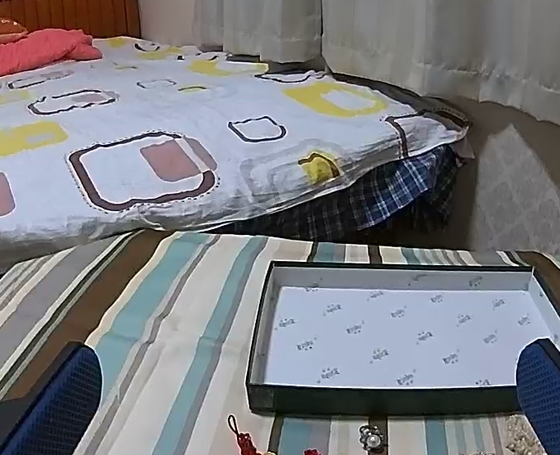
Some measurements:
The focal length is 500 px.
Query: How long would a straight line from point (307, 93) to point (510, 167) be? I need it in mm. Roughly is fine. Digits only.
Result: 554
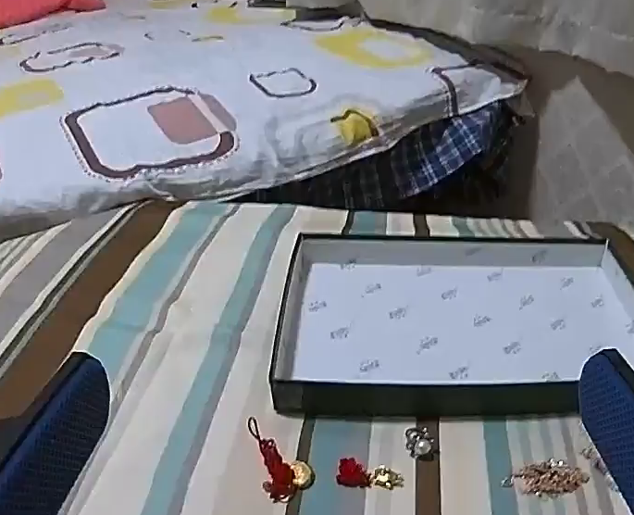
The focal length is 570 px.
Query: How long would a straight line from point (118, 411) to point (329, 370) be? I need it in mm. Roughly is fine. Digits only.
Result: 173
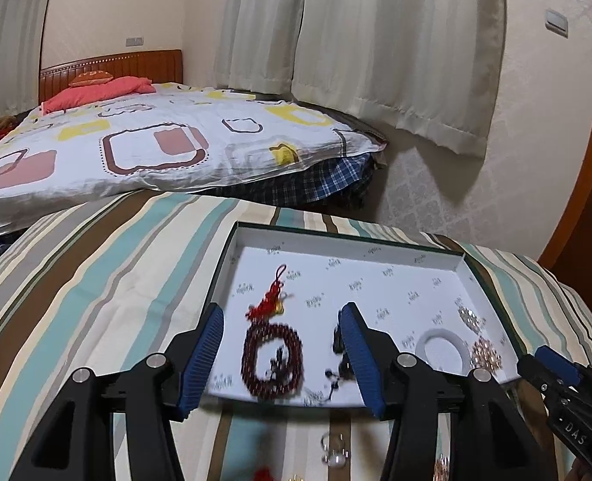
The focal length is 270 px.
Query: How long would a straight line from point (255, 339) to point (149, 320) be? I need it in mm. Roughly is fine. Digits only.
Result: 102
